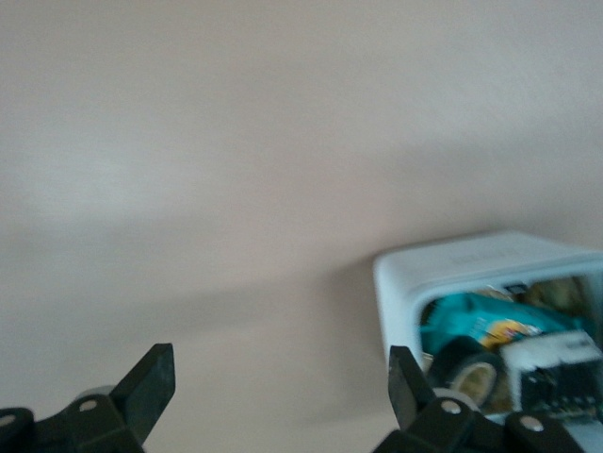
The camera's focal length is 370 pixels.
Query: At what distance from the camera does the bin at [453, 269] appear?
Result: 251 millimeters.
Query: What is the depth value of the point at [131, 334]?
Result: 359 millimeters.
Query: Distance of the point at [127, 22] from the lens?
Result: 310 millimeters.
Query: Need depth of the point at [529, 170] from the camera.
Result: 335 millimeters.
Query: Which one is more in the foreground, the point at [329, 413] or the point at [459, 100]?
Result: The point at [459, 100].
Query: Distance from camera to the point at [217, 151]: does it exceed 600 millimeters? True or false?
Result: False.
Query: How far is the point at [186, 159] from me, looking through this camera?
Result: 330 millimeters.
